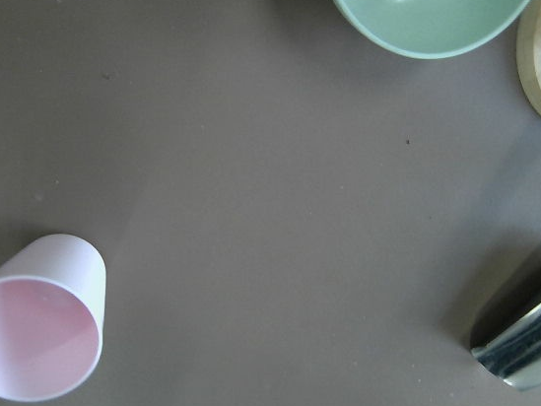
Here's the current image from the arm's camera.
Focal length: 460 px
**Question:** Is the separation between the spot at pixel <225, 254> and the camera under 20 in? Write 1 for yes and 0 for no.
**Answer:** 1

**Question:** How far apart, point to point, are the spot at pixel <203, 281> and the spot at pixel <464, 238>? (Unit: inches)
**Answer:** 8.2

**Question:** is the spot at pixel <262, 282> further away than 20 in from cam
Write 1 for yes and 0 for no.
**Answer:** 0

